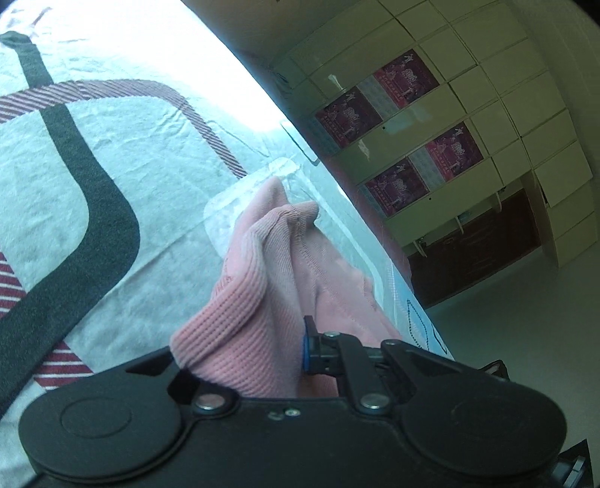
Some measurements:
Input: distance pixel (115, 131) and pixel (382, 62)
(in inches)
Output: 95.9 in
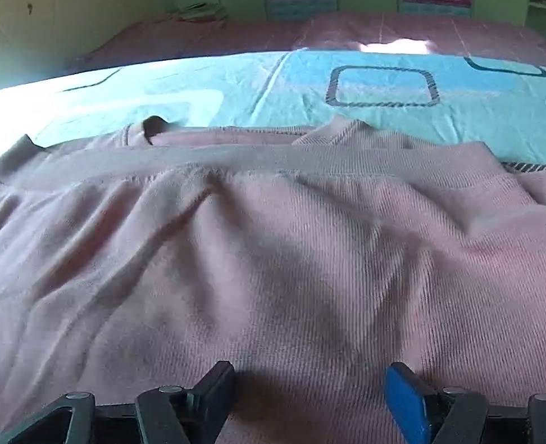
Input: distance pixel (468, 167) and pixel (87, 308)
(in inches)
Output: 9.6 in
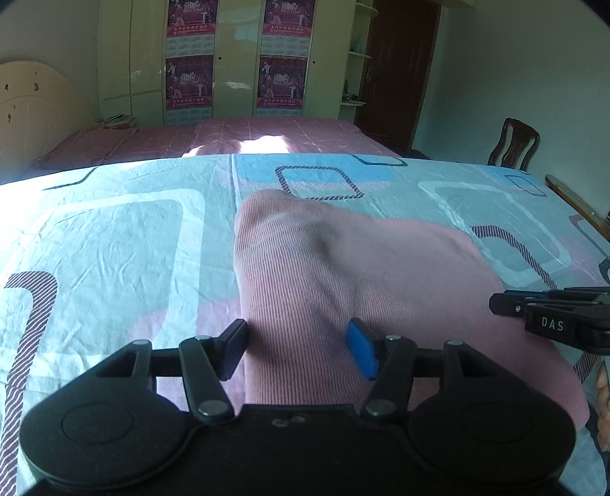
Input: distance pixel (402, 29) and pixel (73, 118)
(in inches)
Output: 125.3 in
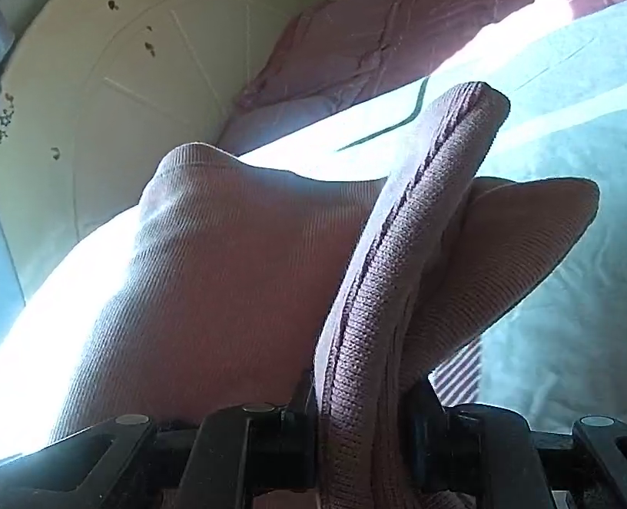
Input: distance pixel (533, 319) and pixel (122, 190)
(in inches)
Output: 46.2 in
